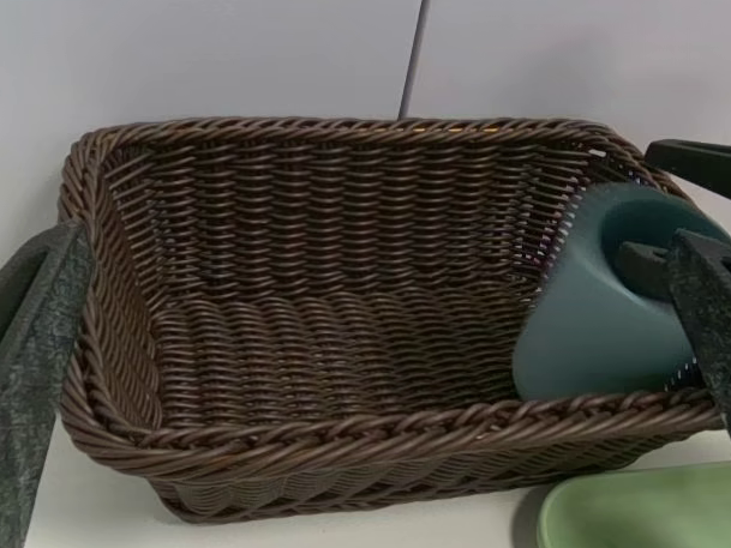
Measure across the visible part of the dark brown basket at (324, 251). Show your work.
Real size ≈ 18.7 cm
Edge pixels: (363, 120), (398, 501)
Size in the image = √((398 - 363)² + (501 - 120)²) = 383 px
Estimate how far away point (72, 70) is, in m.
0.358
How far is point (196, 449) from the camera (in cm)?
25.0
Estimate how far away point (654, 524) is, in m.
0.356
